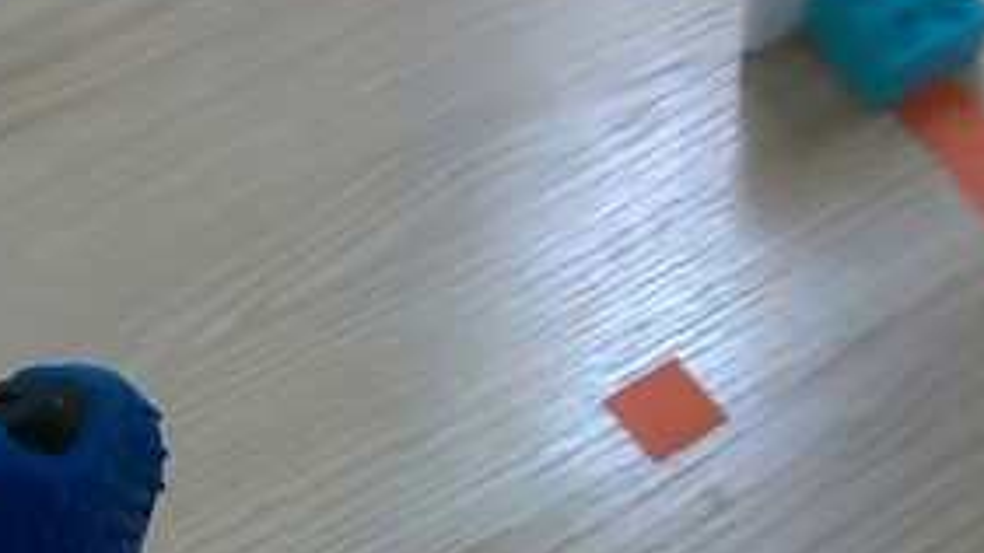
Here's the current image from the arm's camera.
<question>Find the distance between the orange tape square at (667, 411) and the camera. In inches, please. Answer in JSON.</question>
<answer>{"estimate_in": 12.1}</answer>
